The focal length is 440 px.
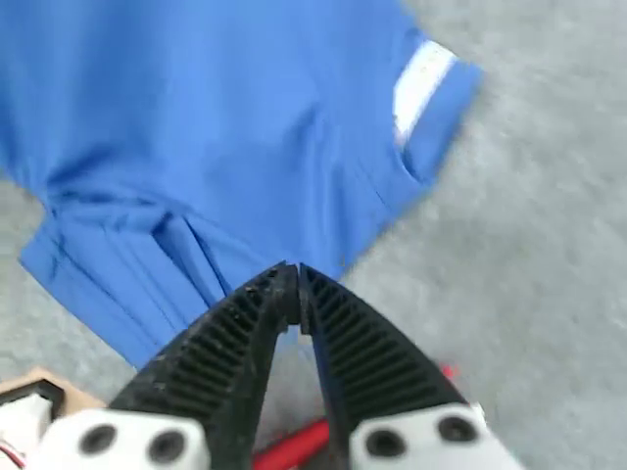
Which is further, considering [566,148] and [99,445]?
[566,148]

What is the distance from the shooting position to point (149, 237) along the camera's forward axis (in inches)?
8.53

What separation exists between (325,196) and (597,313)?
179 mm

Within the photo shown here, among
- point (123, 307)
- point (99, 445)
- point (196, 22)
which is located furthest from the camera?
point (123, 307)

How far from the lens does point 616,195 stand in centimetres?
24.2

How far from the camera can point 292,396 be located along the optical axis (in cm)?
25.3

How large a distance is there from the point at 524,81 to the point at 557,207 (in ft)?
0.228

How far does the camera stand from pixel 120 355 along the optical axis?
23.3 cm

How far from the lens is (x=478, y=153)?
22.4 centimetres

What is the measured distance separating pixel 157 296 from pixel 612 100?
252 millimetres

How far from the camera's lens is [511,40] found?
0.695 ft

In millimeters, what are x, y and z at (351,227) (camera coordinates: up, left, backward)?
(0, -22, -227)

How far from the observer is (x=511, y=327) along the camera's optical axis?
0.257 metres

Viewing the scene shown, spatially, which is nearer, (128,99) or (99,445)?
(99,445)

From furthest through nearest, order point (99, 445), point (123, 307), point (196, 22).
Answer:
point (123, 307) → point (196, 22) → point (99, 445)

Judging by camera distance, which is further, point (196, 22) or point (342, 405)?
point (196, 22)

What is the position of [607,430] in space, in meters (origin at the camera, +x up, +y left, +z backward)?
(-0.134, -0.198, -0.292)

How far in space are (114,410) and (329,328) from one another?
0.049 meters

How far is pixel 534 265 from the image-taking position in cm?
24.7

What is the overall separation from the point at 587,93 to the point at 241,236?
0.615 ft

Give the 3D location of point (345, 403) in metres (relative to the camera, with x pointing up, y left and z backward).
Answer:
(-0.034, -0.007, -0.086)

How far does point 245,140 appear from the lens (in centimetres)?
20.9

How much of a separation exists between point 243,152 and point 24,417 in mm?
174
